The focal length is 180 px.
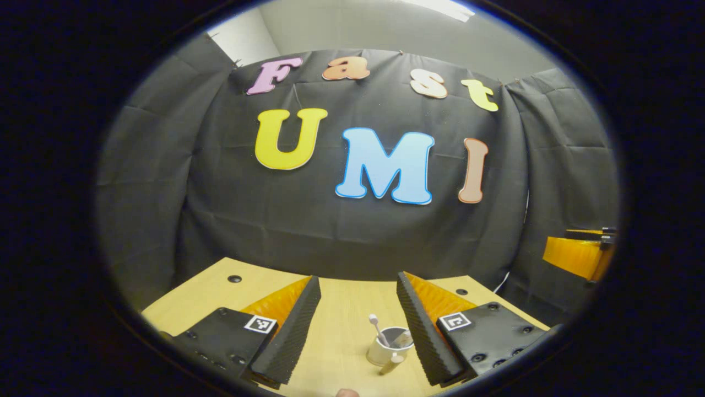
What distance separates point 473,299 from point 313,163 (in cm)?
86.9

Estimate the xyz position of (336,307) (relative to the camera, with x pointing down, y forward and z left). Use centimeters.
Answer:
(38.3, 46.3, 5.4)

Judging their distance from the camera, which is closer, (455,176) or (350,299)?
(350,299)

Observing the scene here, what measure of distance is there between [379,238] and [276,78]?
3.329 feet

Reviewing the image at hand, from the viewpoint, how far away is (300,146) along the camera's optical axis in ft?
2.092

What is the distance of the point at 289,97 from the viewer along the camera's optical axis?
24.94 inches

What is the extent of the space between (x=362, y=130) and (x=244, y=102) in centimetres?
62.4

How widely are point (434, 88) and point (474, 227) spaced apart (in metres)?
0.794

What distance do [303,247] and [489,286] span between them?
0.967 m

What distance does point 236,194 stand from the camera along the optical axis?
636 mm

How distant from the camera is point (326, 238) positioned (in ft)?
2.154

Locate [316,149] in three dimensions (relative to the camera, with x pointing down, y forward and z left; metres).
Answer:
(-0.230, 0.646, 0.140)

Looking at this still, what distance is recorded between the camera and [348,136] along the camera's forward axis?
645 millimetres

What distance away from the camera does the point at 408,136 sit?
65.8cm

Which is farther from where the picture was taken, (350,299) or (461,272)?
(461,272)

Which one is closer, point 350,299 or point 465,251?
point 350,299

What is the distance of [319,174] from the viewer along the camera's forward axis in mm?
651

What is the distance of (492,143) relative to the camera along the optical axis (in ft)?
2.017

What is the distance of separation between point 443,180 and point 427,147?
0.168 m

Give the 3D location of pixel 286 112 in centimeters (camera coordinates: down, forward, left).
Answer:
(-43.4, 63.2, 28.9)

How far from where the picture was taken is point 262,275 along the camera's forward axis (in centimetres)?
58.5
